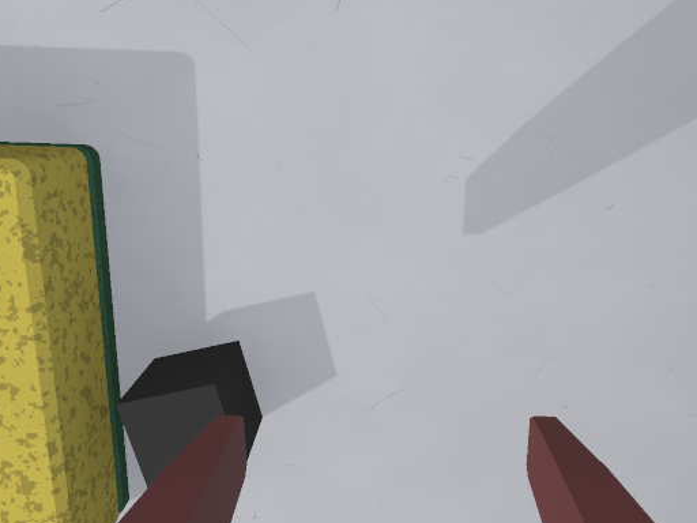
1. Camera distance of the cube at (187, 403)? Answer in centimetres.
I'd estimate 14.0 centimetres.
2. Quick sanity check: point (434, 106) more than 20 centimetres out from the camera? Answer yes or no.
No.
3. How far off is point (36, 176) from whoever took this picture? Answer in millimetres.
121 millimetres.
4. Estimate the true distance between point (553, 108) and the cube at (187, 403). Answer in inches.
Approximately 4.5 inches.
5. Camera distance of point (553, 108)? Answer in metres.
It's 0.140 metres away.
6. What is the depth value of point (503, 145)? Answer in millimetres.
143 millimetres.
